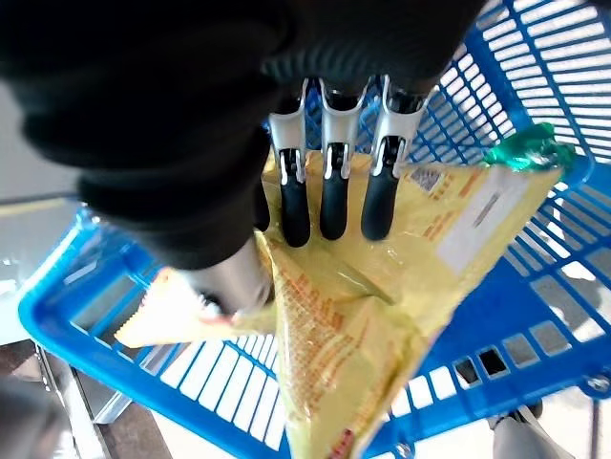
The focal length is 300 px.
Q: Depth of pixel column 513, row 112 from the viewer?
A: 324 mm
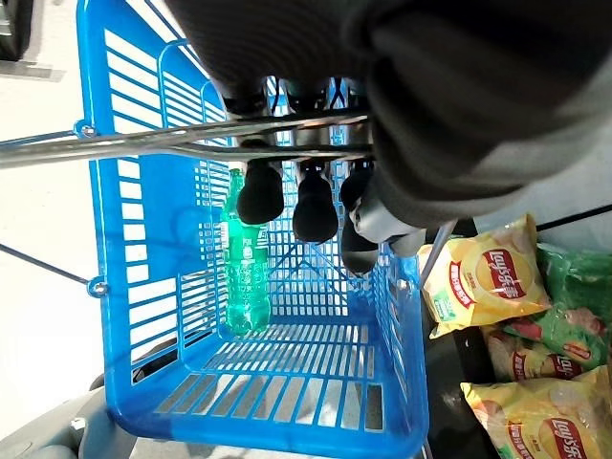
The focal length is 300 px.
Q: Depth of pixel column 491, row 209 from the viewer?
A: 75 mm
